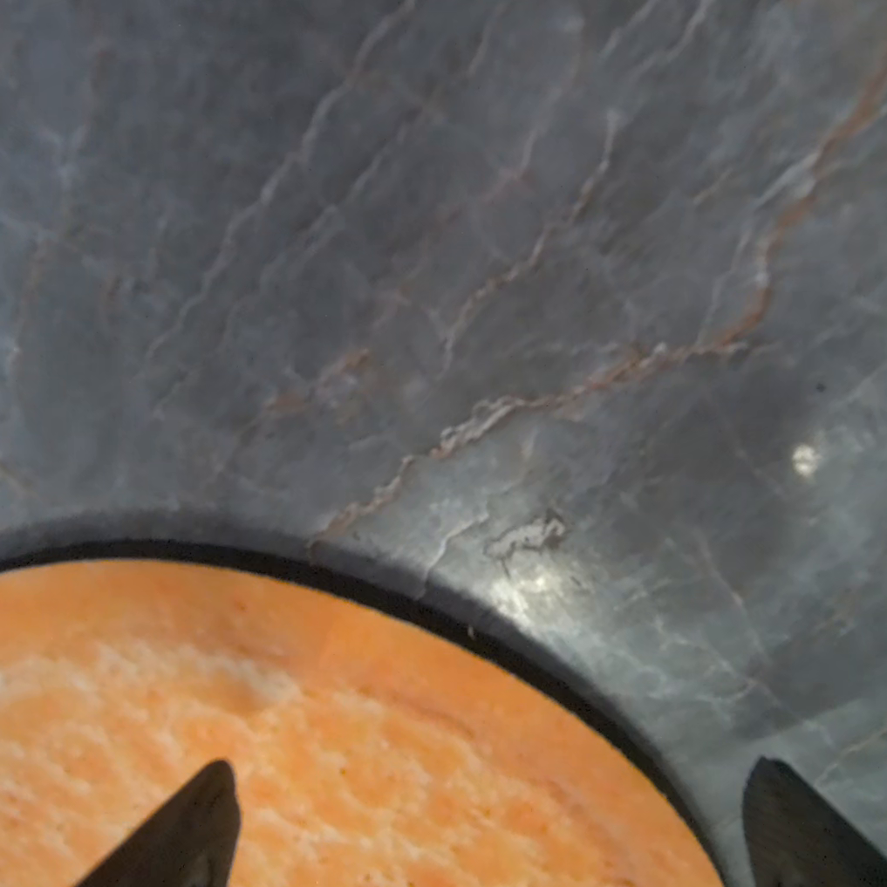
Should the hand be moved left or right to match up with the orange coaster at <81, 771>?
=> left
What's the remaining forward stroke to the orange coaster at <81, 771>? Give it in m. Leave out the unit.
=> 0.018
